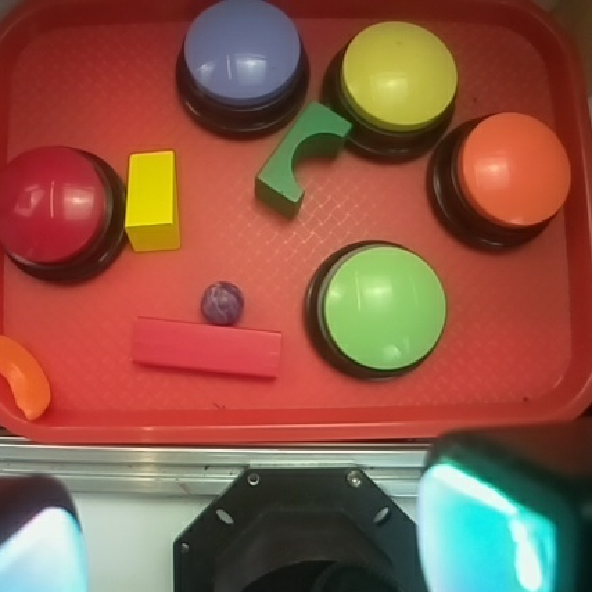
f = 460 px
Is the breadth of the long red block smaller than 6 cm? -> yep
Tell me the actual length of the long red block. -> 9.0 cm
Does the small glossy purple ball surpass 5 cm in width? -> nope
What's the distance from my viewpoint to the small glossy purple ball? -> 26.9 cm
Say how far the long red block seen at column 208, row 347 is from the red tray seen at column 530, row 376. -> 21.0 cm
